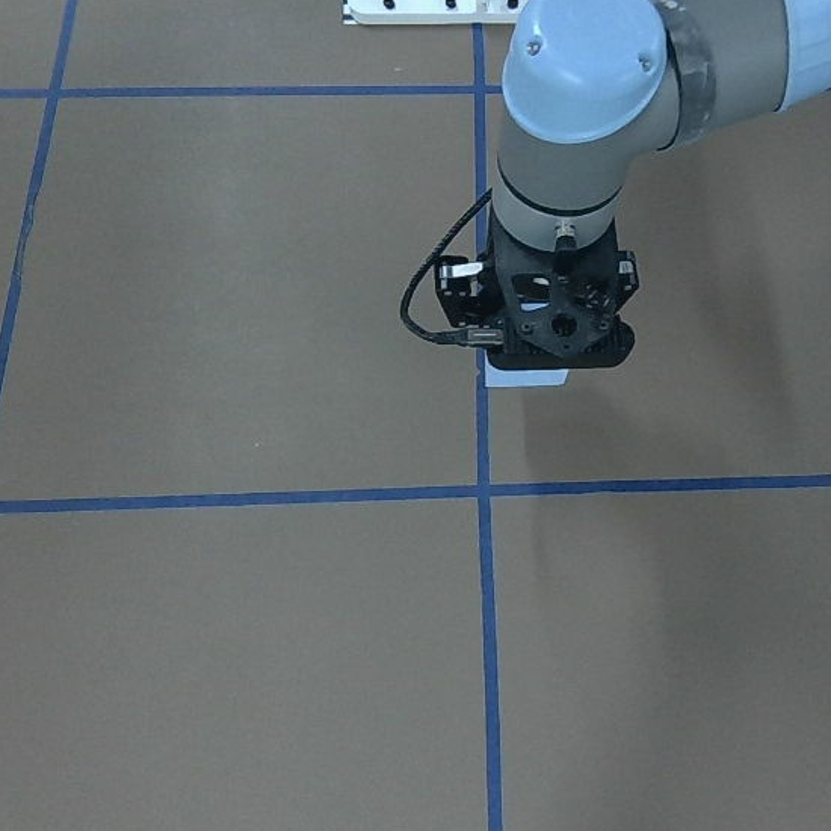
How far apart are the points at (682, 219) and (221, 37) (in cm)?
48.0
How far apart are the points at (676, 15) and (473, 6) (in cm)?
53.0
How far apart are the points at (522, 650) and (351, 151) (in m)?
0.477
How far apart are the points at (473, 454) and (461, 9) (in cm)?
45.5
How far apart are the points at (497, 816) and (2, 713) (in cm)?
36.4
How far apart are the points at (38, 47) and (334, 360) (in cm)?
44.1
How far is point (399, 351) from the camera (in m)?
0.879
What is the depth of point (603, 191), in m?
0.565
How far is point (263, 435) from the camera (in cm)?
84.4
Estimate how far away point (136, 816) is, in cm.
72.3
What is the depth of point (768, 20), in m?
0.538
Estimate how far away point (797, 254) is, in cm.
93.5
